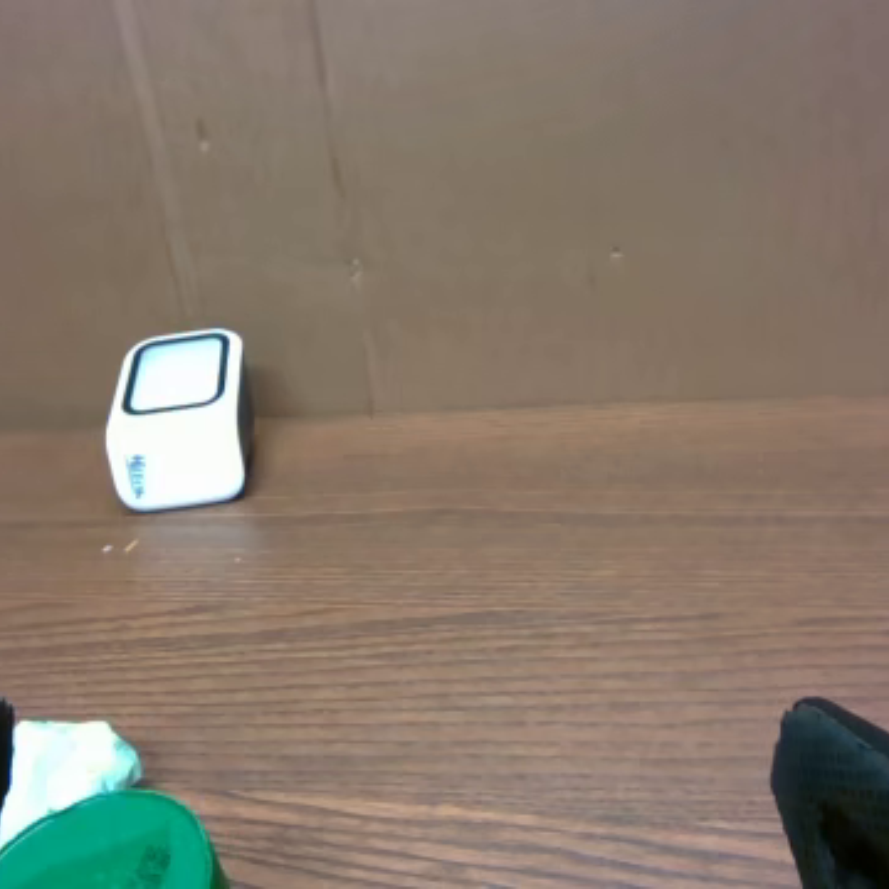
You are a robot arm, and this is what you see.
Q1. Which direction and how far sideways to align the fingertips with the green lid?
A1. left by 7.2 cm

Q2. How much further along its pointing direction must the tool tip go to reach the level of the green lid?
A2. 7.4 cm

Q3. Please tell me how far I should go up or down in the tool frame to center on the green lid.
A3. down by 11.1 cm

